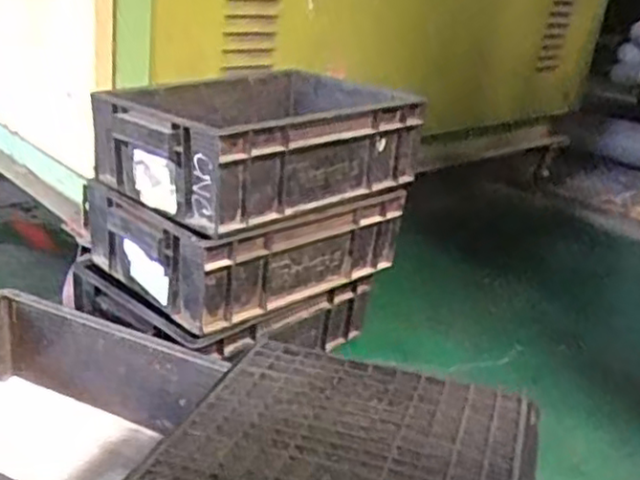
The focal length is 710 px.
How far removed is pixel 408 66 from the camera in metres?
1.298

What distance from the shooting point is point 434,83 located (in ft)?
4.470

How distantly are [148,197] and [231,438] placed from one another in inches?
15.88

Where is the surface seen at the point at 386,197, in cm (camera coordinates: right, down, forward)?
(8.4, -5.5, 91.8)

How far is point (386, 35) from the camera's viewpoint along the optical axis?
3.981ft

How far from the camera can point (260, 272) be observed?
0.801 m

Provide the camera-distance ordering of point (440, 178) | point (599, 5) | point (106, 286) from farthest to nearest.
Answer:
point (599, 5), point (440, 178), point (106, 286)

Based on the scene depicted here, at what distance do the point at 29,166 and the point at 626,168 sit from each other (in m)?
1.497

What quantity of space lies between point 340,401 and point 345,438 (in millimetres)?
46

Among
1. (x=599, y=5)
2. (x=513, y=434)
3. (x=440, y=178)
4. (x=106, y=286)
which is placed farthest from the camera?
(x=599, y=5)

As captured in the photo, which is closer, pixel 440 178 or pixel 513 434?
pixel 513 434

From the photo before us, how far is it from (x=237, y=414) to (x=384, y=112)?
478mm

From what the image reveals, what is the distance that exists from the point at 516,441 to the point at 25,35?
86.5 cm

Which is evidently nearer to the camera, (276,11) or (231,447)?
(231,447)

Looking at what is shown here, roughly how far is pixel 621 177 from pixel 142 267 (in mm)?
1477

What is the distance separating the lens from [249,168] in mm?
730

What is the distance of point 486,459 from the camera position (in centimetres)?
47.0

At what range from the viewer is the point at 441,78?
4.488ft

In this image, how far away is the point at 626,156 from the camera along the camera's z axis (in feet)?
6.228

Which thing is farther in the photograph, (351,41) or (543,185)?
(543,185)

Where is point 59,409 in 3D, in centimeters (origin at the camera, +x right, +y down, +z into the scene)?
(-30.5, 19.9, 81.8)

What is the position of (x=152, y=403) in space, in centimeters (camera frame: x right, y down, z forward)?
(-18.3, 17.9, 76.9)

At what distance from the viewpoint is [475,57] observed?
4.641 ft
